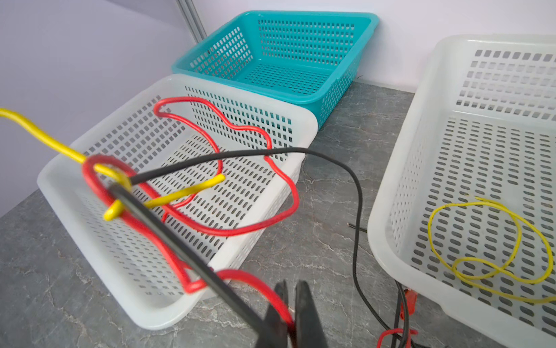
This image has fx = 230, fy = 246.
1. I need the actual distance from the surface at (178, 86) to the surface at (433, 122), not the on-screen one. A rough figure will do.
17 inches.
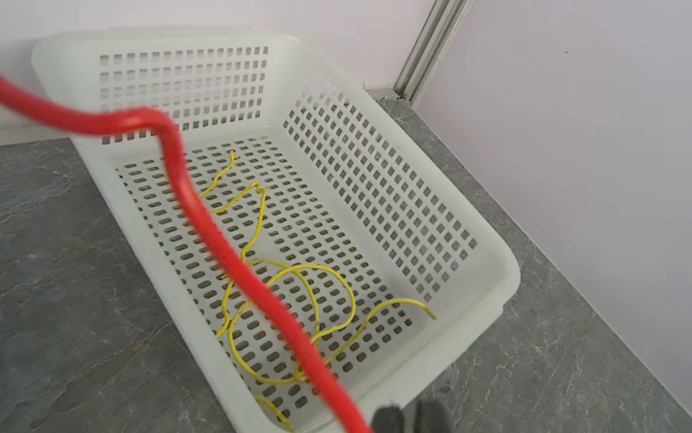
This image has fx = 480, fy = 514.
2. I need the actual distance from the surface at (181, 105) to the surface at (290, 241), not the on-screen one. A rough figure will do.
6 inches.
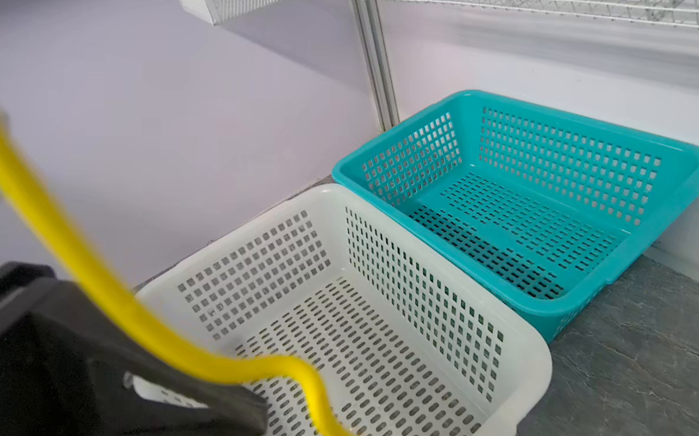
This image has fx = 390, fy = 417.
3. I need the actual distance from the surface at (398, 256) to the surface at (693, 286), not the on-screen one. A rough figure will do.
12 inches.
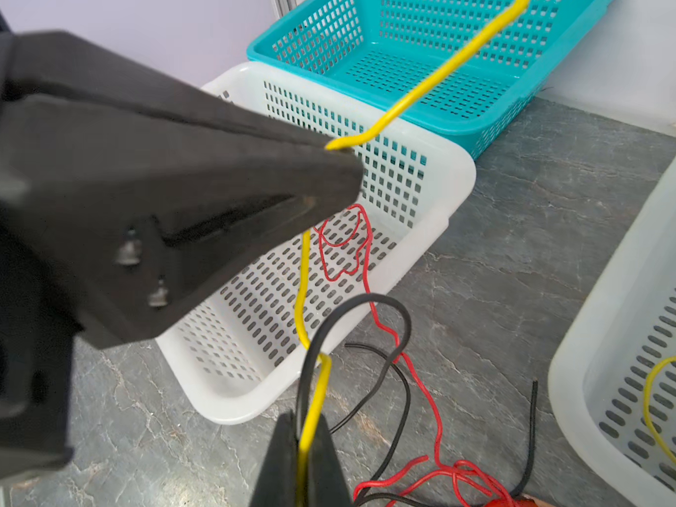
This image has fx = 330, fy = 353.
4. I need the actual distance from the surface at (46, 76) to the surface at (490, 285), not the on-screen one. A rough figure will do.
13 inches.
